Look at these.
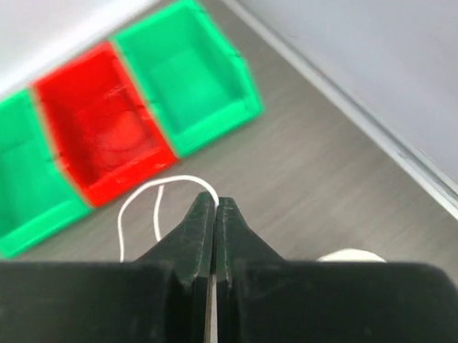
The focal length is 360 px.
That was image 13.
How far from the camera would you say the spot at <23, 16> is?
It's about 51.5 cm away.
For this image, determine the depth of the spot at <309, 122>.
Maybe 45.7 cm.
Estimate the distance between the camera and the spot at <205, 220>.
It's about 11.2 cm away.
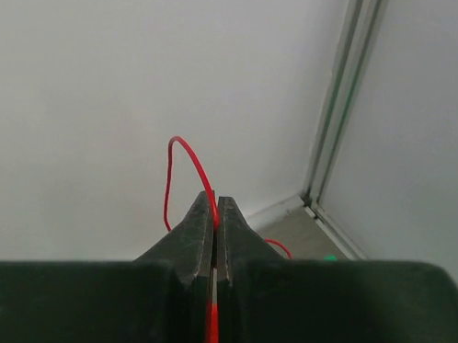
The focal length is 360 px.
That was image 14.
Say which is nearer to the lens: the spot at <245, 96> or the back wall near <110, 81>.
The closer one is the back wall near <110, 81>.
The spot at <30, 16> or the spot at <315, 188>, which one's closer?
It looks like the spot at <30, 16> is nearer.
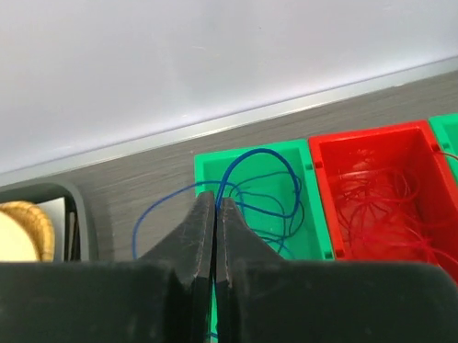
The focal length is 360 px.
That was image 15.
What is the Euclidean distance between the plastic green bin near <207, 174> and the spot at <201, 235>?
About 28.6 cm.
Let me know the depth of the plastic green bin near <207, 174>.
38.4 cm.
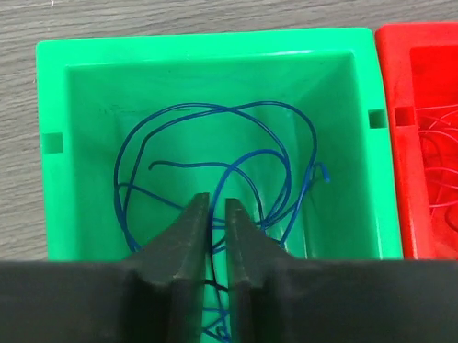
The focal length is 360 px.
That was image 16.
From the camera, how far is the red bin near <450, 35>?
13.3 cm, roughly.
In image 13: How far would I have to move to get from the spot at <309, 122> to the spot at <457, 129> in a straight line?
I'd say 16.0 cm.
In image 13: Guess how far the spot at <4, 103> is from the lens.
The spot at <4, 103> sits about 45.0 cm away.
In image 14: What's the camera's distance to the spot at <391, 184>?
The spot at <391, 184> sits about 48.7 cm away.
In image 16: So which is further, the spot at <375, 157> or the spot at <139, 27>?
The spot at <139, 27> is the more distant one.
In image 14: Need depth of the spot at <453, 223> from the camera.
The depth is 42.5 cm.
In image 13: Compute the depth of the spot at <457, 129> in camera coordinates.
Depth: 37.3 cm.
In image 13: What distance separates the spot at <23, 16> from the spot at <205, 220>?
55.5 cm
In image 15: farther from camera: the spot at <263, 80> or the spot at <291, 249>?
The spot at <263, 80>.
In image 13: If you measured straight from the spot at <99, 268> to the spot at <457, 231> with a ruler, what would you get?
Roughly 43.4 cm.
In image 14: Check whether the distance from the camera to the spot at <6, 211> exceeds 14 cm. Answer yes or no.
Yes.
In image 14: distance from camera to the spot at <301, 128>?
Maybe 52.6 cm.
